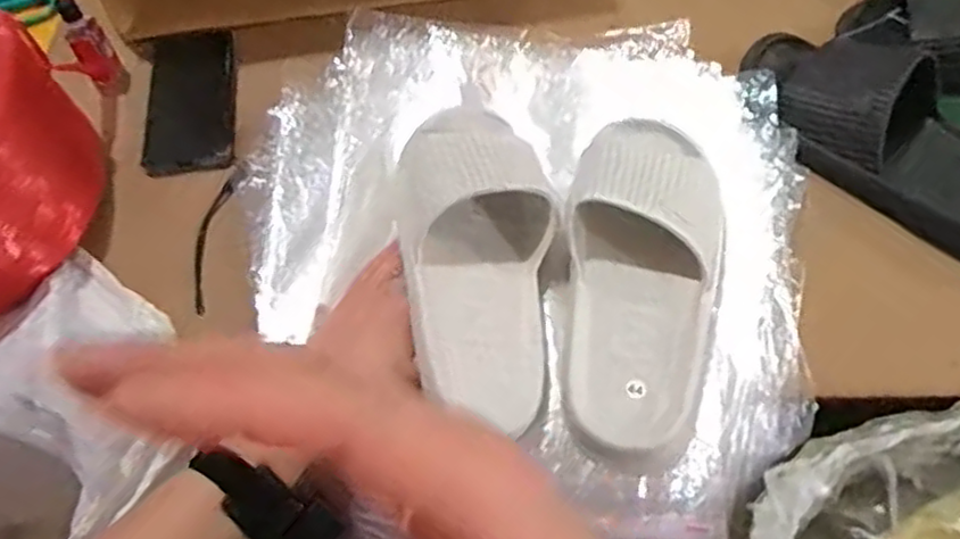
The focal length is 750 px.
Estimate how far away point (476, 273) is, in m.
0.507
